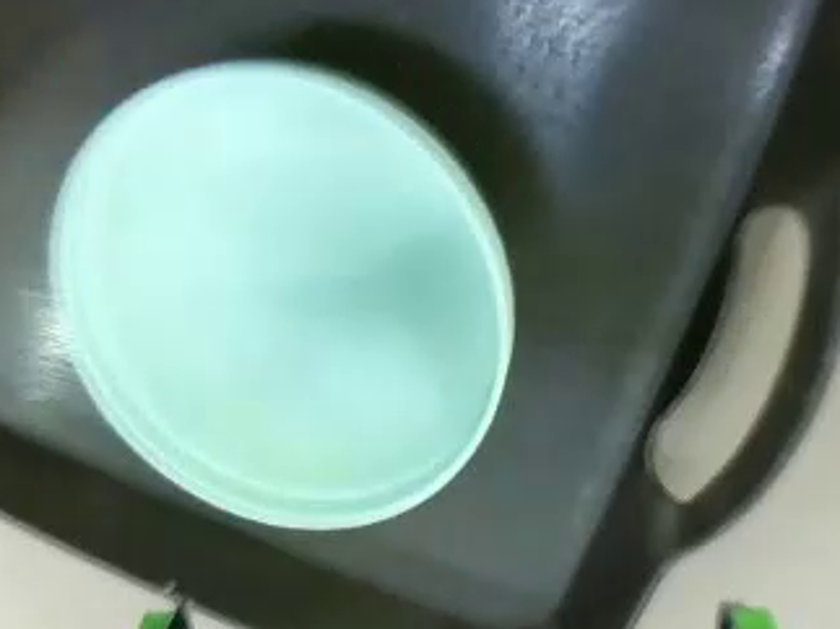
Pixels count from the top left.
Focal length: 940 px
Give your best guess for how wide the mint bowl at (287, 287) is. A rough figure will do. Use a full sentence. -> Width-wise, the mint bowl at (287, 287) comes in at 0.12 meters.
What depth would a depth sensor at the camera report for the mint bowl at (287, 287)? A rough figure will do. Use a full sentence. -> From the lens, the mint bowl at (287, 287) is about 0.26 meters away.
